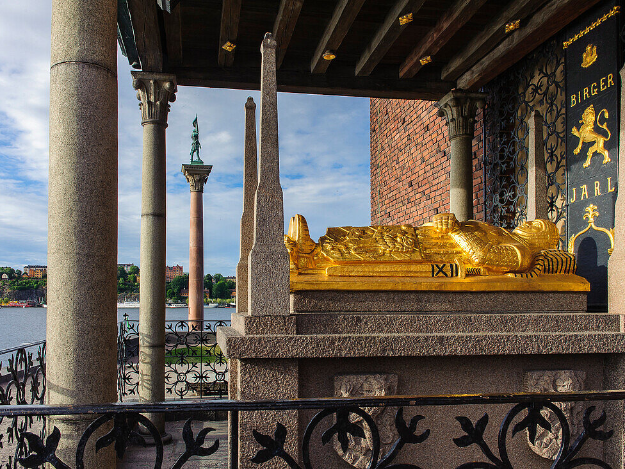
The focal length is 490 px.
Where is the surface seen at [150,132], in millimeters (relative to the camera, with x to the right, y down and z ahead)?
(-1793, -1123, 5428)

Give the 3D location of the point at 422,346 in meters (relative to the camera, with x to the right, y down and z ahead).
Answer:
(0.57, 0.59, 2.51)

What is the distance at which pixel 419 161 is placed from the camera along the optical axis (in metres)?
7.33

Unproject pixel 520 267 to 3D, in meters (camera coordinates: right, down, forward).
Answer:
(1.28, 0.20, 2.95)

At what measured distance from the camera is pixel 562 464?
5.83ft

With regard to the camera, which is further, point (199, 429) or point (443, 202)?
point (443, 202)

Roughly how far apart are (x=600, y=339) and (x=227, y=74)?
471cm

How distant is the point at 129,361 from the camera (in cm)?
1042

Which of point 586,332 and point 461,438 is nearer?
point 461,438

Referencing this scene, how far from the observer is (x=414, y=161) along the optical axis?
7521 millimetres

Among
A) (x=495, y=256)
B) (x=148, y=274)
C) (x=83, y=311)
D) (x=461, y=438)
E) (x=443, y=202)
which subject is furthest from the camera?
(x=443, y=202)

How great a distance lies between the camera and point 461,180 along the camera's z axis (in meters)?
5.74

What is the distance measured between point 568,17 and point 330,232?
303 cm

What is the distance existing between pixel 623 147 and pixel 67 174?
2.97 m

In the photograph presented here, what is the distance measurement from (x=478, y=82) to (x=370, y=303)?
4.03m

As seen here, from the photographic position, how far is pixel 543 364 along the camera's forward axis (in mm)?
2689

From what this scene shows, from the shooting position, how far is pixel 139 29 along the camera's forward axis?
4594 millimetres

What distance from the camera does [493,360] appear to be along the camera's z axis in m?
2.66

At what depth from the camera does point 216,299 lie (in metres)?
19.7

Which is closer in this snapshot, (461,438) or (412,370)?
(461,438)

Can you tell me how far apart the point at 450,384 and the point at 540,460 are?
67cm

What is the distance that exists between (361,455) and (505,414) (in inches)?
32.3

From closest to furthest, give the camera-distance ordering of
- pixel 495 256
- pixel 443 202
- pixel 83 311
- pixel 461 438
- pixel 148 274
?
pixel 461 438, pixel 83 311, pixel 495 256, pixel 148 274, pixel 443 202
